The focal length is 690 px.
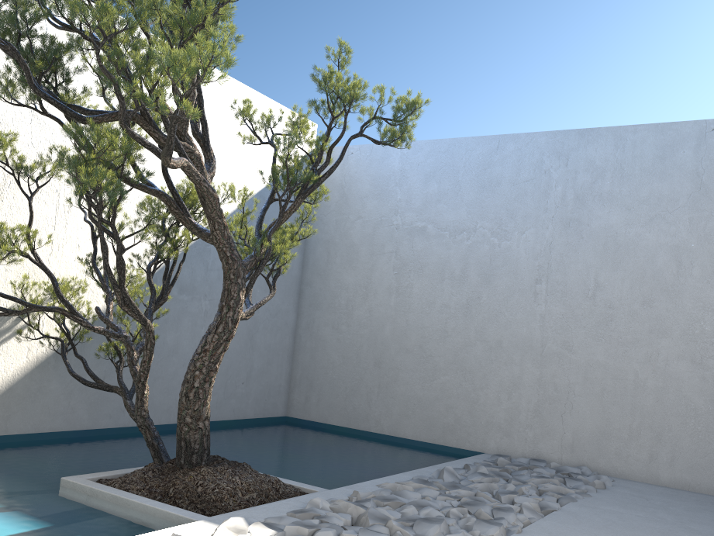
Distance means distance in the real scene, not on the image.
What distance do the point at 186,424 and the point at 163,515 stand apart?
52 centimetres

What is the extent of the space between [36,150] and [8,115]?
0.26m

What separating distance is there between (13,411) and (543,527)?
3.38 m

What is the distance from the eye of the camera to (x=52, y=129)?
15.3 feet

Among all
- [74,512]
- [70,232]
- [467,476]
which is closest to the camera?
[74,512]

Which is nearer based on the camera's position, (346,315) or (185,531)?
(185,531)

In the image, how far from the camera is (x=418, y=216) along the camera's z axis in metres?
6.38

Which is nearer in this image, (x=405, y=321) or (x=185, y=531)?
(x=185, y=531)

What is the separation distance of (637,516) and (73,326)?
3.87 m

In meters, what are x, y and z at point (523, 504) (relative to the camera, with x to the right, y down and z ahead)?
(0.90, 1.28, 3.64)

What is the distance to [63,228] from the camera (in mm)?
4746

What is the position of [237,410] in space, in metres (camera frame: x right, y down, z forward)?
(-1.10, 1.31, 6.25)

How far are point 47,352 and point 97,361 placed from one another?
0.41 metres

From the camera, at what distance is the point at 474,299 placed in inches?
235

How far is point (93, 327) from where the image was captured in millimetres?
3780

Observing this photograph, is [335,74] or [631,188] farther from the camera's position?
[631,188]

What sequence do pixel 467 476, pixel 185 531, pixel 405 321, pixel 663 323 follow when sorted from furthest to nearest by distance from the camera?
pixel 405 321, pixel 663 323, pixel 467 476, pixel 185 531

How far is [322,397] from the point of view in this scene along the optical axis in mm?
6661

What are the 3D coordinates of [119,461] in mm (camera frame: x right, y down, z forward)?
(-1457, 1190, 4169)

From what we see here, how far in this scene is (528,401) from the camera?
18.3ft

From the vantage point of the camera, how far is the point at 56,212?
4.70m

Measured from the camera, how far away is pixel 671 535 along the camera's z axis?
3.48 m

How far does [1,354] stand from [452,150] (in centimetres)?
402
